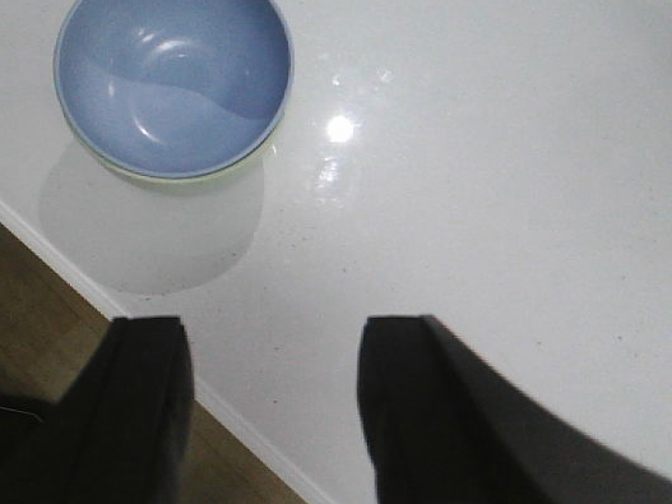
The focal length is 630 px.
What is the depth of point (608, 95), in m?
0.454
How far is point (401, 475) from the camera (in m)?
0.083
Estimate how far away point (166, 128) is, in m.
0.402
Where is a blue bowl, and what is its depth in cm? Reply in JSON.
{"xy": [175, 55], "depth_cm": 41.2}
